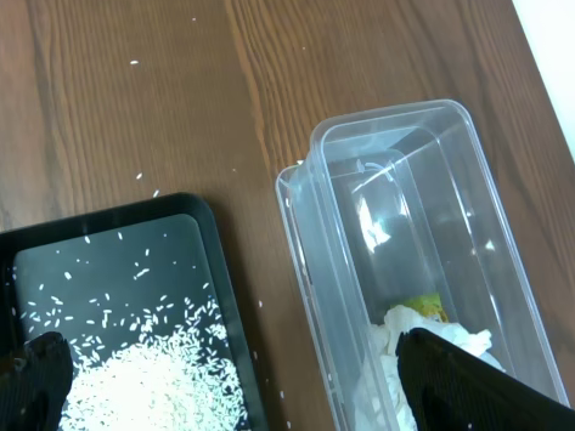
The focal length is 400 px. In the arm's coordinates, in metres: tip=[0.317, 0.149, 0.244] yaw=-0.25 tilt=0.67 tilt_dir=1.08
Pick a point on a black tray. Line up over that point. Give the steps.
Black tray: at (22, 259)
Going straight down, the gripper lands at: (173, 307)
Offset right in the image ≈ -0.125 m
Offset up in the image ≈ 0.038 m
Image right, in the arm's axes = (cos(yaw), sin(yaw)) = (cos(-0.25), sin(-0.25)) = (0.969, -0.247)
Image up, in the arm's axes = (-sin(yaw), cos(yaw)) = (0.247, 0.969)
Move = offset right × image right + offset up × image up = -0.125 × (0.969, -0.247) + 0.038 × (0.247, 0.969) = (-0.112, 0.068) m
New position = tip + move = (0.317, 0.149) + (-0.112, 0.068) = (0.205, 0.217) m
Length of the move = √((-0.112)² + 0.068²) = 0.131 m
Lined up already (within 0.02 m)? 0.131 ≥ 0.02, so no
